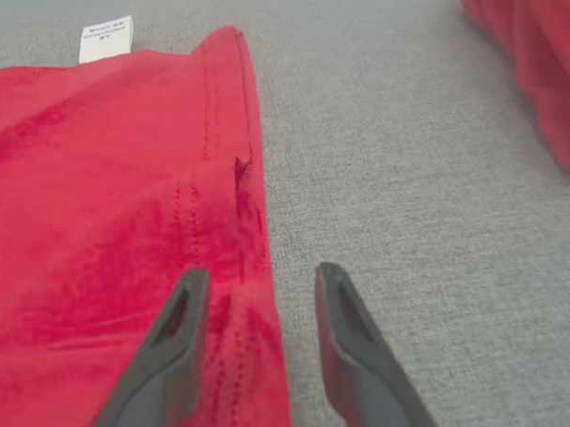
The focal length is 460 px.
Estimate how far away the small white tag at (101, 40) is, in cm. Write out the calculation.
True size ≈ 2.7 cm
Edge pixels: (80, 45), (133, 33)
Apparent size = √((133 − 80)² + (45 − 33)²) = 54 px
Depth = focal length × true size ÷ apparent size = 460 × 2.7 ÷ 54 = 23.0 cm
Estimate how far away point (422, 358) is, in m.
0.12
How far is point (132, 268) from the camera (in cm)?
13.9
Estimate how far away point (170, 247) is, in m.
0.14
